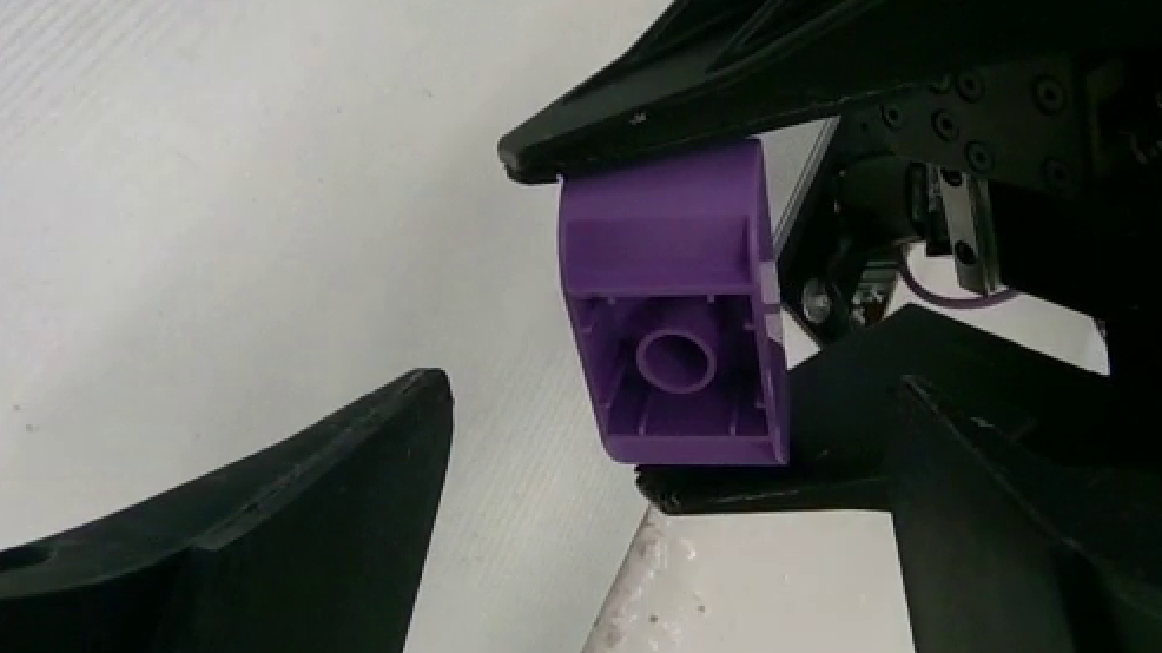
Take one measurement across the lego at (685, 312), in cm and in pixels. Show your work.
Real size ~ 3.4 cm
Edges: (572, 325), (779, 302)
Size in pixels = sqrt((779 - 572)**2 + (325 - 302)**2) = 208 px
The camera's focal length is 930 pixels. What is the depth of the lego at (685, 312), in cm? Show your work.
Depth = focal length * real size / size in pixels = 930 * 3.4 / 208 = 15.2 cm
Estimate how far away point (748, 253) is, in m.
0.140
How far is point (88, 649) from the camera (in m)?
0.062
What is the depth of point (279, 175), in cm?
35.5
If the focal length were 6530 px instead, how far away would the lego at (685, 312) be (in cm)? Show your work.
Depth = focal length * real size / size in pixels = 6530 * 3.4 / 208 = 106.7 cm
